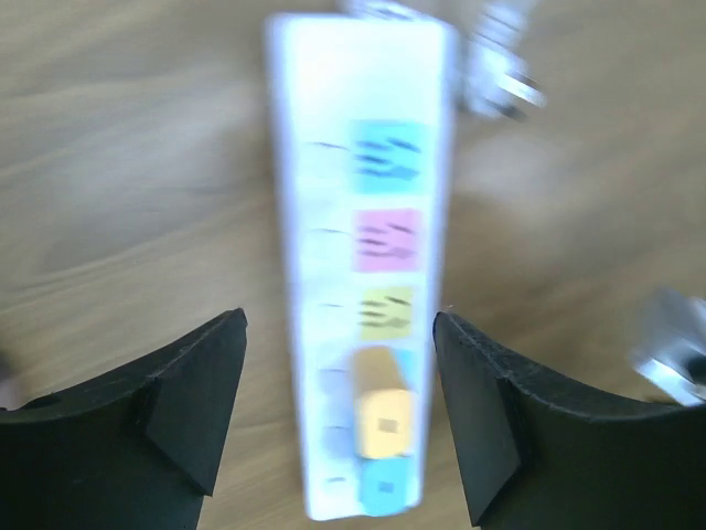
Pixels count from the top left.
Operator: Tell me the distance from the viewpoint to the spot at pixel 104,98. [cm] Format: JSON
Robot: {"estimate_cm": 20.6}
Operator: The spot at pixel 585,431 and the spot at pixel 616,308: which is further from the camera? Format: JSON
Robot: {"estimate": "spot at pixel 616,308"}
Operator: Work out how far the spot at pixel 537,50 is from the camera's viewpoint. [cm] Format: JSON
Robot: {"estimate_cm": 23.2}
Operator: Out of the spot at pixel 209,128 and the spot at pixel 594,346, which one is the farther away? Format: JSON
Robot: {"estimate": "spot at pixel 594,346"}
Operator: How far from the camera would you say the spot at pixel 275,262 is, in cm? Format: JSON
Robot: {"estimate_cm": 25.2}
